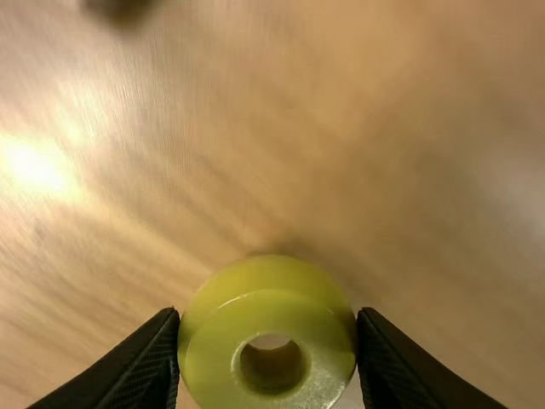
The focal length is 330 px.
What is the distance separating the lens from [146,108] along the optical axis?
0.10 m

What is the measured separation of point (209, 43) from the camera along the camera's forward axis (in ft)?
0.34

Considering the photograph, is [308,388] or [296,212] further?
[296,212]

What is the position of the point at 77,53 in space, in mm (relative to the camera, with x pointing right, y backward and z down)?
(-58, -100, -47)

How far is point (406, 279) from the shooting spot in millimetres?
122

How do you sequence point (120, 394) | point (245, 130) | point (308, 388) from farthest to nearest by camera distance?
point (245, 130)
point (308, 388)
point (120, 394)

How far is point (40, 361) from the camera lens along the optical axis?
0.383 ft

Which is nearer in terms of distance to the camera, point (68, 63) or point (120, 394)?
point (120, 394)

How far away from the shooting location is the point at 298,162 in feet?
0.36

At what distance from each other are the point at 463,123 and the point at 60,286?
0.491 feet

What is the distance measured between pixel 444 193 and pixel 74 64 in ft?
0.42

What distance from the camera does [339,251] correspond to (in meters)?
0.12

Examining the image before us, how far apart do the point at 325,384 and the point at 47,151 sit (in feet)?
0.36

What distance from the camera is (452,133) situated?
11.3 cm

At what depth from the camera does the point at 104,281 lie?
0.372 feet

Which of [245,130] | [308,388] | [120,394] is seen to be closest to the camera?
[120,394]

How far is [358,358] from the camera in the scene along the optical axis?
0.303 ft

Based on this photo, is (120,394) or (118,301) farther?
(118,301)

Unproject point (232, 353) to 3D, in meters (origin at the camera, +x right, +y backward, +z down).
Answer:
(-0.009, -0.082, 0.037)

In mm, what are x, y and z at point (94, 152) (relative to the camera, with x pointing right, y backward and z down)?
(-56, -106, -17)

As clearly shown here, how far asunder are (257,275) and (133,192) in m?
0.05

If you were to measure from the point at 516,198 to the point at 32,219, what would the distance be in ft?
0.55

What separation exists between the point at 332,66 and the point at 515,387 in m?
0.15
